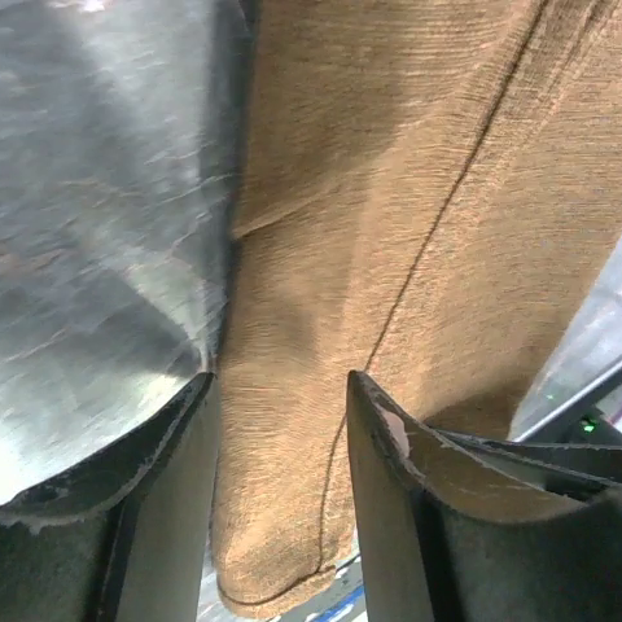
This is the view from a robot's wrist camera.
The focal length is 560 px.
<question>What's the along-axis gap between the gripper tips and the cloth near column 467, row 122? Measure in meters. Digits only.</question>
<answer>0.044</answer>
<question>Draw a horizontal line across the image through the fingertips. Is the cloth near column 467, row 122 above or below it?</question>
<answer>above</answer>
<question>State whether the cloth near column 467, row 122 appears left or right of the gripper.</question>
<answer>right</answer>
